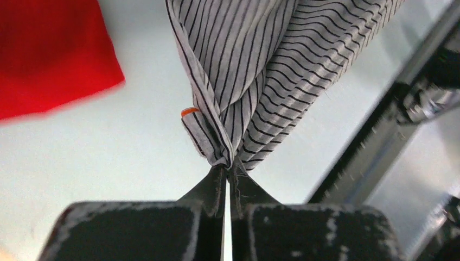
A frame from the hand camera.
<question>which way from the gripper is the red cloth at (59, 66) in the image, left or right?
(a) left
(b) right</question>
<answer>(a)</answer>
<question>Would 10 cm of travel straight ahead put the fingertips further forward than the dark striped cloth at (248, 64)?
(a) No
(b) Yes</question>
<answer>(b)</answer>
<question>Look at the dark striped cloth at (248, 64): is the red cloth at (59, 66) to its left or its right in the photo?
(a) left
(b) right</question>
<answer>(a)</answer>
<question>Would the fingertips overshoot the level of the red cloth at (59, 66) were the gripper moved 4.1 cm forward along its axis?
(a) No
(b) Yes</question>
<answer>(a)</answer>
